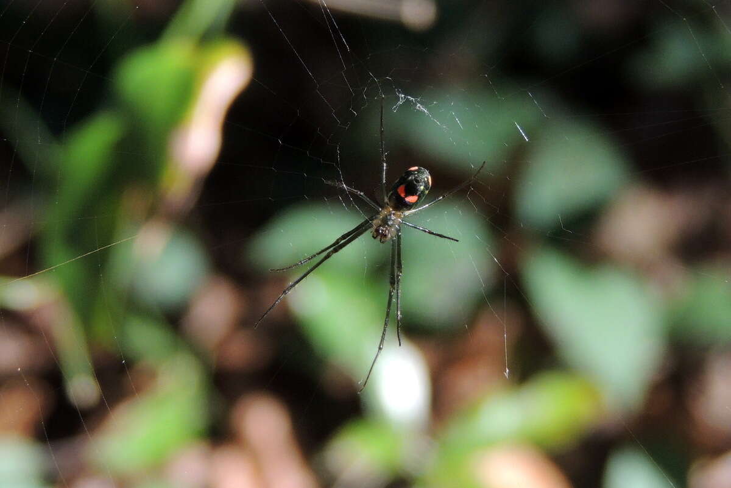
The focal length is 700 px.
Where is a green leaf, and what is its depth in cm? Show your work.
Location: (598, 323)
Edges: (533, 253), (650, 380)
Span in the image = sqrt((650 - 533)^2 + (380 - 253)^2) = 173 px
Physical span: about 4.0 cm
Depth = focal length * physical span / span in the image = 700 * 4.0 / 173 = 16.2 cm
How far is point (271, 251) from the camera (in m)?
0.168
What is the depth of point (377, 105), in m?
0.170
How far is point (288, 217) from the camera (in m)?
0.171
